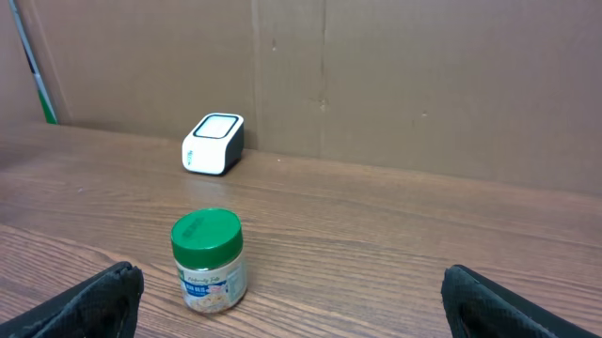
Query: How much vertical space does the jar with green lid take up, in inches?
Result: 3.3
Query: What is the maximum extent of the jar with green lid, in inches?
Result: 3.9
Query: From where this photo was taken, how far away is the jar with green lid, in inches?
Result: 10.7
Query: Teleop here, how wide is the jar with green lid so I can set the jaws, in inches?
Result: 2.3
